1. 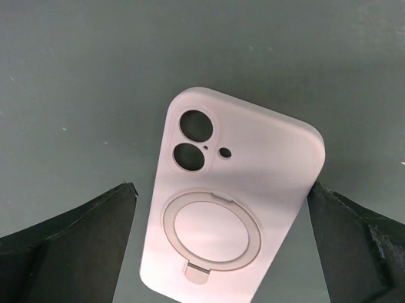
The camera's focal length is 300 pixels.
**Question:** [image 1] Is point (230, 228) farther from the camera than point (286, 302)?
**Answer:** Nope

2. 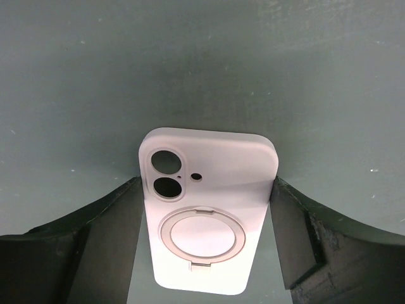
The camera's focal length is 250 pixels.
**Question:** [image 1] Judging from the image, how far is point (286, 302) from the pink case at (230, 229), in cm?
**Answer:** Approximately 7.5 cm

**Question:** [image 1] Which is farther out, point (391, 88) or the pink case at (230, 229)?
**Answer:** The pink case at (230, 229)

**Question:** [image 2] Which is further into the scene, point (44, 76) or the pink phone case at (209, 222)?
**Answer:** The pink phone case at (209, 222)

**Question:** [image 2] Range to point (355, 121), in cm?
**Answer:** Approximately 12.4 cm

